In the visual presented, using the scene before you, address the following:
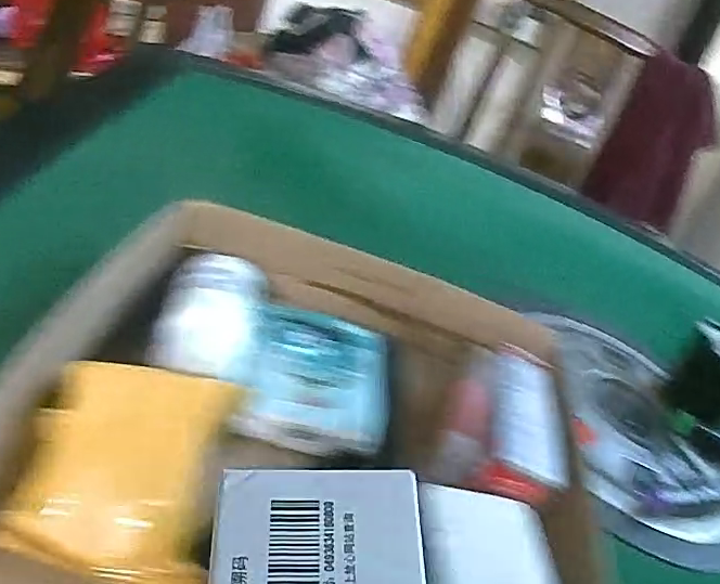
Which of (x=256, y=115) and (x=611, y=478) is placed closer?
(x=611, y=478)

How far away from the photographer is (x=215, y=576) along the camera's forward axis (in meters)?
0.093

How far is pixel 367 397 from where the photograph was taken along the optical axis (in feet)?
0.822

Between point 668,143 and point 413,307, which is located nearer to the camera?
point 413,307

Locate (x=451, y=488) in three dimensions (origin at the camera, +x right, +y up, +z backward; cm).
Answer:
(3.5, -7.1, -23.7)

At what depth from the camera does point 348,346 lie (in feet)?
0.884

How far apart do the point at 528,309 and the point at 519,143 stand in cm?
100.6

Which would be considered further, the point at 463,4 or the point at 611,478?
the point at 463,4

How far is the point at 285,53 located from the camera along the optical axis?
1868 millimetres

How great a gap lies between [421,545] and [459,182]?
530 millimetres

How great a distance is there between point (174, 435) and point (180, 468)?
11 mm

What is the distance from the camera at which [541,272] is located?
495 millimetres

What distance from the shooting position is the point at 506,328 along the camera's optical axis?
31.9 centimetres

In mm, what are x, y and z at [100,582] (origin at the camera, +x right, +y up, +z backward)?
(-70, -76, -157)

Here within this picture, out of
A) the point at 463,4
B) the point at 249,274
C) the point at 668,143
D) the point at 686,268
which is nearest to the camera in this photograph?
the point at 249,274

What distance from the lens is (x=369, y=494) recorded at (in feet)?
0.352

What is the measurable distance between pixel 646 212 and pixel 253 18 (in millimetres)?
1384

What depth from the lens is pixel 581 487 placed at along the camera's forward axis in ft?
0.770

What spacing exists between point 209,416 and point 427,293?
0.499 feet

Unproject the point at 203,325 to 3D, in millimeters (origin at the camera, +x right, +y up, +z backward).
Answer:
(-56, -11, -235)

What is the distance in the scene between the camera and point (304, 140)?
552mm

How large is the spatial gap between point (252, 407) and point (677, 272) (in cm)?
59.8

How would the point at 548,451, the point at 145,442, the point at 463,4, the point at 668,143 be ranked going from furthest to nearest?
the point at 463,4 > the point at 668,143 > the point at 548,451 > the point at 145,442
